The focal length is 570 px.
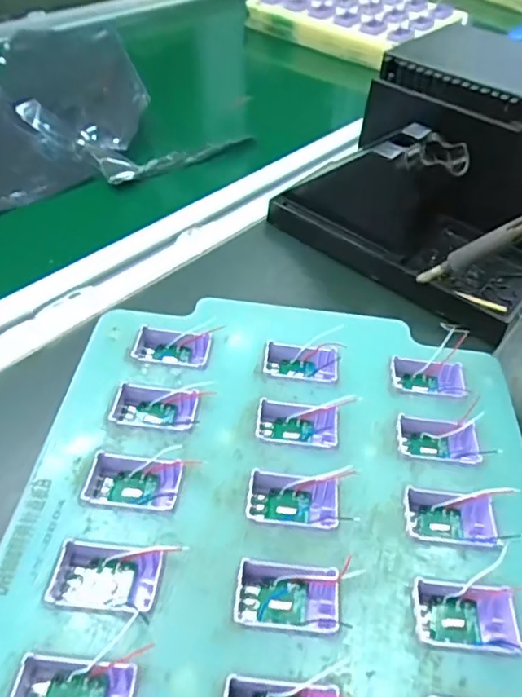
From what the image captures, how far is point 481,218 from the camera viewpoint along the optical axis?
356 millimetres

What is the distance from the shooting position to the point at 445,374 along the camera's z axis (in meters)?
0.255

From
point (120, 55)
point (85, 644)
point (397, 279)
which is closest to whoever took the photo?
point (85, 644)

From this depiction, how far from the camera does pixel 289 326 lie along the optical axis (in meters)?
0.258

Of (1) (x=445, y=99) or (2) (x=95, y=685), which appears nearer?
(2) (x=95, y=685)

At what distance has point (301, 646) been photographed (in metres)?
0.170

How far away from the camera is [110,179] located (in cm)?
39.3

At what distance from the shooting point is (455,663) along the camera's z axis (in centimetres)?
17.0

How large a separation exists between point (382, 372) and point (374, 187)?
0.416 feet

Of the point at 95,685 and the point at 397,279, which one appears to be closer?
the point at 95,685

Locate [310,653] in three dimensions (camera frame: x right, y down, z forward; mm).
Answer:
(14, 87, 169)

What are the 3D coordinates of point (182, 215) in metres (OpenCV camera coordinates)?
(-0.050, -0.084, 0.360)

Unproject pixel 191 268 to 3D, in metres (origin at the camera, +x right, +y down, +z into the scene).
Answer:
(-0.042, -0.048, 0.344)

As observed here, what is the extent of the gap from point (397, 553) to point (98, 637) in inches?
3.72

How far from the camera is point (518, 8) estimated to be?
2.489 ft

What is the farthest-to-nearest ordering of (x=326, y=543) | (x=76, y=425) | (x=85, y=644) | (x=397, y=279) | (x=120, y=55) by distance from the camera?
1. (x=120, y=55)
2. (x=397, y=279)
3. (x=76, y=425)
4. (x=326, y=543)
5. (x=85, y=644)

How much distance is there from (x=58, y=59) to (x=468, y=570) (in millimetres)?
473

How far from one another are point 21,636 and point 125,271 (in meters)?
0.208

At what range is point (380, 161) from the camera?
0.303 m

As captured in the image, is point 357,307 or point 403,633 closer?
point 403,633

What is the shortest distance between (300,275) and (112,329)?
13.6cm

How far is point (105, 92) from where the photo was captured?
1.451 feet

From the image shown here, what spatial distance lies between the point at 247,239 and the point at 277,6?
0.402 metres
